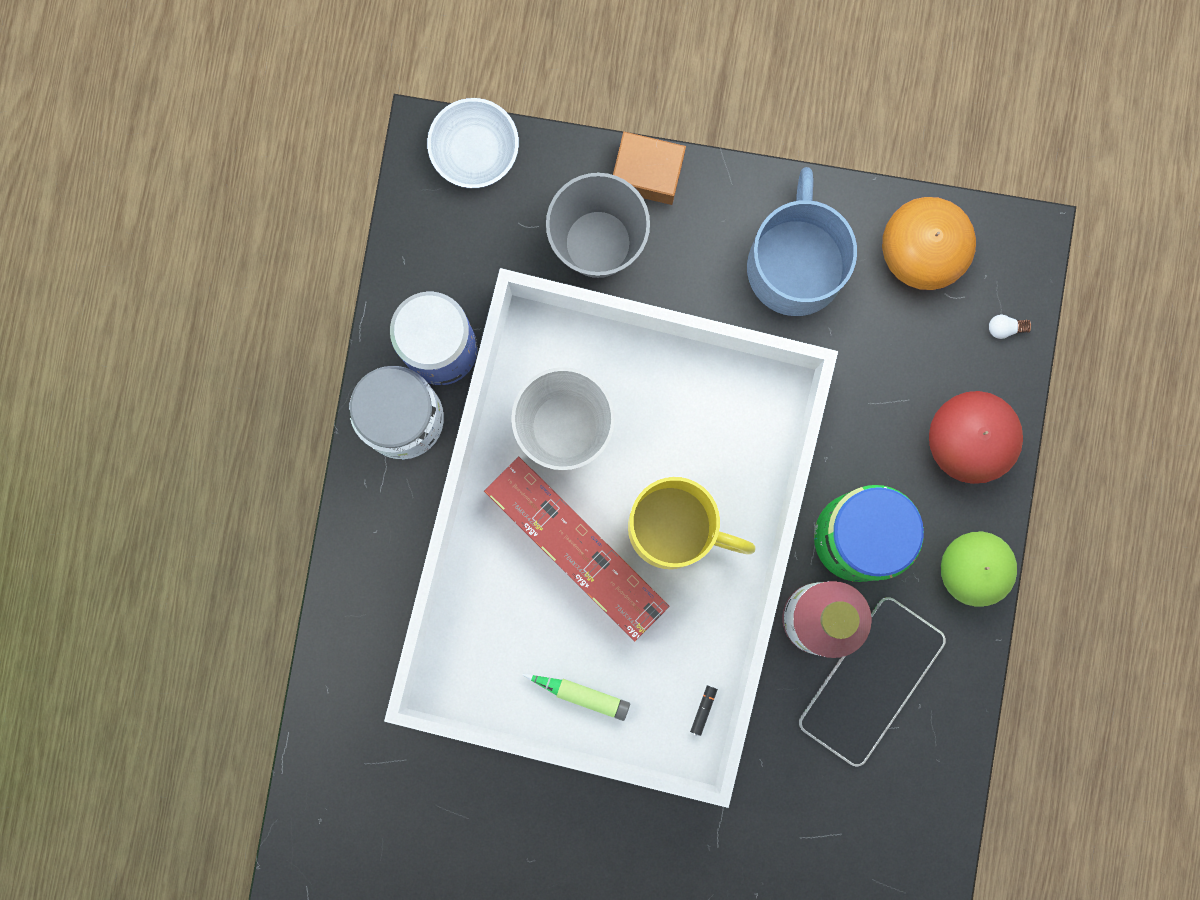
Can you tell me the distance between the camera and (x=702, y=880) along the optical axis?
1663 mm

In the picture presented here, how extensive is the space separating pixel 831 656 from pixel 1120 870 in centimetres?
102.9

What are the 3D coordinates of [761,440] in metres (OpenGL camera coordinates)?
(0.145, 0.009, -1.692)

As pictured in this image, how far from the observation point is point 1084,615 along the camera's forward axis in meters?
2.431

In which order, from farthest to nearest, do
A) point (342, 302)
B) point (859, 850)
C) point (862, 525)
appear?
point (342, 302) > point (859, 850) > point (862, 525)

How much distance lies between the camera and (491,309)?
64.12 inches

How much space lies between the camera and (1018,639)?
7.967 feet

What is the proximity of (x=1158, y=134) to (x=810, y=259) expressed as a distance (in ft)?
3.215

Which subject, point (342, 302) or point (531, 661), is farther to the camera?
point (342, 302)

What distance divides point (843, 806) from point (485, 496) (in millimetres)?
419

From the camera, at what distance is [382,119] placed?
8.149 feet

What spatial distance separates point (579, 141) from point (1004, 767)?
1.116 metres

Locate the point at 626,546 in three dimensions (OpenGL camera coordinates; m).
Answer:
(0.024, -0.086, -1.684)

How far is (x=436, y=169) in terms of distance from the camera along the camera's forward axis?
168.6 centimetres

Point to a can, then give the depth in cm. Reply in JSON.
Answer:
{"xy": [434, 337], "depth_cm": 157.9}

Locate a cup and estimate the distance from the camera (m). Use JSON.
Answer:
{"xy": [597, 224], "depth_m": 1.706}

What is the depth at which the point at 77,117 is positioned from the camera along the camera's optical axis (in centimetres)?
248.4

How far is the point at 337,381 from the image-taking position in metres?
2.456

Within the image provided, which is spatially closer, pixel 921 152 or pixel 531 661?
pixel 531 661
